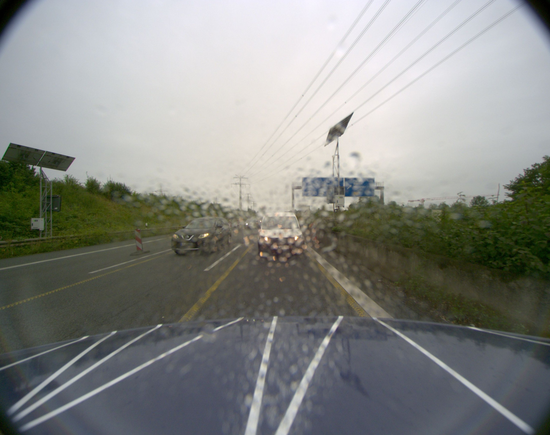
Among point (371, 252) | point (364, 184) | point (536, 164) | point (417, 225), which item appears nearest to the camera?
point (417, 225)

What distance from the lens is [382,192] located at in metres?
43.5

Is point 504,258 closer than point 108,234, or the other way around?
point 504,258

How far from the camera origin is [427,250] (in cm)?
363

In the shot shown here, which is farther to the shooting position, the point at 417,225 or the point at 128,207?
the point at 128,207

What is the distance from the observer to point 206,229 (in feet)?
35.2

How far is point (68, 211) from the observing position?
60.6 feet

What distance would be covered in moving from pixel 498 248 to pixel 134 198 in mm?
37162

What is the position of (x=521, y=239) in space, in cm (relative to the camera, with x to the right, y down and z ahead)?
(292, 24, 230)

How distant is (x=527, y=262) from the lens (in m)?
2.21

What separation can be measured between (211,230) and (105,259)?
15.4ft

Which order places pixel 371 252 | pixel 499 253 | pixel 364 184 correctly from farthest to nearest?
pixel 364 184, pixel 371 252, pixel 499 253

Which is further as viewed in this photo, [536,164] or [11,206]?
[536,164]

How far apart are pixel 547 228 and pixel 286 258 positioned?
6.28 m

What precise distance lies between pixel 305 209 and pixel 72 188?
28383 millimetres

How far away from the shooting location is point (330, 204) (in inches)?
487

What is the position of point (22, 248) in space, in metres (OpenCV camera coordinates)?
(-13.18, 1.50, 10.03)

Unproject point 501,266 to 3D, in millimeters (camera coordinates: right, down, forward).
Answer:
(2603, 534, 2235)

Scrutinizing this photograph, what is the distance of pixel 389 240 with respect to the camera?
4.77 metres

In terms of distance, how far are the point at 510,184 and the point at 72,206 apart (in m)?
57.8

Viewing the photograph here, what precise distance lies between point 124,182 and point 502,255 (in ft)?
124

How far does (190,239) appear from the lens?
810 centimetres

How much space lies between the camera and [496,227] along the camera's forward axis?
9.20 ft
